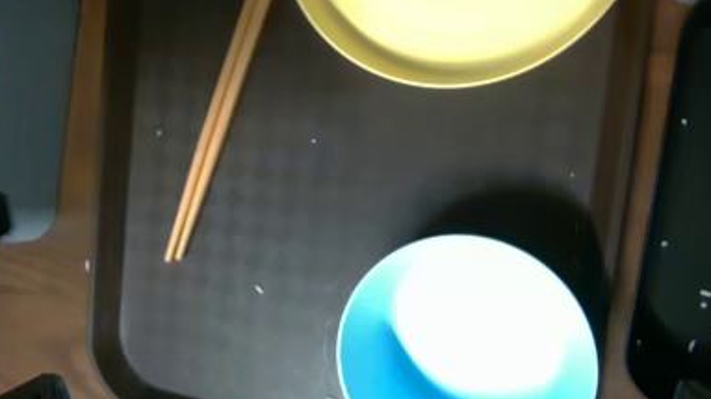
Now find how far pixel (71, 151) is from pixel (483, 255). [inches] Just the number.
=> 10.8
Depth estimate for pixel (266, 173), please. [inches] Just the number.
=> 13.9
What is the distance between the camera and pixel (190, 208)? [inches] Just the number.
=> 14.5
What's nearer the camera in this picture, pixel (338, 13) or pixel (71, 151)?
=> pixel (338, 13)
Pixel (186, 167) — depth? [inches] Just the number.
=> 14.5
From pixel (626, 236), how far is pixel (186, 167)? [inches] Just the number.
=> 9.9
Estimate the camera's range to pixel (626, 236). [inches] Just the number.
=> 11.6
